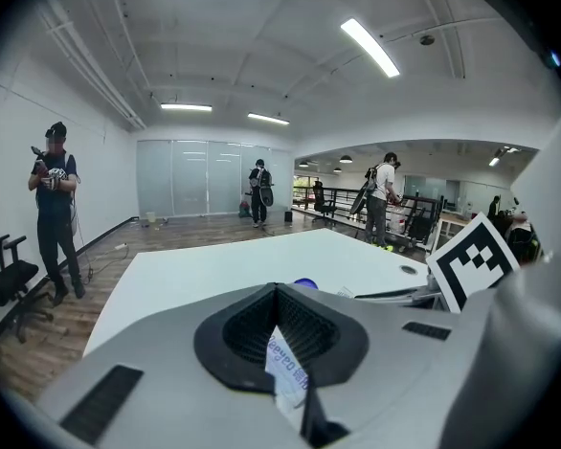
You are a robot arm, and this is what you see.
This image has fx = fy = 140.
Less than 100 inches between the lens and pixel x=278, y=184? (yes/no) No.
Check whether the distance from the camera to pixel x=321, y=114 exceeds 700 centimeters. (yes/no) No.
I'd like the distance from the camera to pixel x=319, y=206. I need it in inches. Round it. 146 inches.
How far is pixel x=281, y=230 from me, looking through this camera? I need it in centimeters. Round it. That's 322 centimeters.
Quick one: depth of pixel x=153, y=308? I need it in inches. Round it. 8 inches.
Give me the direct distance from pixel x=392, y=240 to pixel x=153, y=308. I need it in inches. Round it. I'd say 120 inches.
